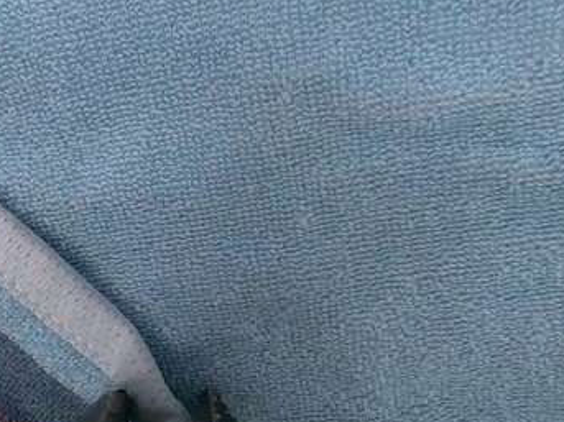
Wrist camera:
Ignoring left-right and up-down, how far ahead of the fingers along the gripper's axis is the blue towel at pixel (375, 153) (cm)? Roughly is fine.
2 cm.

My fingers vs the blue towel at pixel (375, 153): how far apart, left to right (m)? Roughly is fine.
0.04 m right.

